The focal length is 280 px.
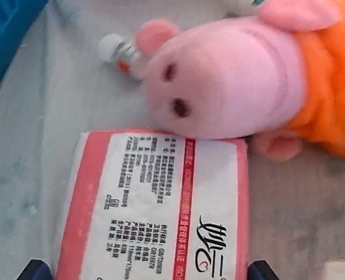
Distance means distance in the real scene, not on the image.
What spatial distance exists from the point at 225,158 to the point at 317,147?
95 mm

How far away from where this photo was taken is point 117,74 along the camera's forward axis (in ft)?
0.71

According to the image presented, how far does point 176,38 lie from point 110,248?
88mm

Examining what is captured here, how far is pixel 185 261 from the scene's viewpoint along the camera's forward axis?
0.09 m

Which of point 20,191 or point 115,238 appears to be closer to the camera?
point 115,238

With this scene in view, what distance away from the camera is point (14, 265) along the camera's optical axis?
139mm

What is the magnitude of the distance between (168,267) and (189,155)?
46mm

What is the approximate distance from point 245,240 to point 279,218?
0.06 meters

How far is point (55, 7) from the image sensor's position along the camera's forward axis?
0.31 metres

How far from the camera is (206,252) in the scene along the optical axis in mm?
96

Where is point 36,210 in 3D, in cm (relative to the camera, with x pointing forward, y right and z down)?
(15.8, -8.5, 4.2)

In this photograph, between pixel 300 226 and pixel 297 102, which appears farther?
pixel 300 226

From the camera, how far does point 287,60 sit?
0.370ft

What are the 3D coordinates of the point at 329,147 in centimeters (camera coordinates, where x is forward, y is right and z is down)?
(15.6, 9.7, 0.1)

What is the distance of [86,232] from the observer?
0.329 feet

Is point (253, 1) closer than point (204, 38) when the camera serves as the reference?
No

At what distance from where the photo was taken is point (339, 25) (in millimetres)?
109

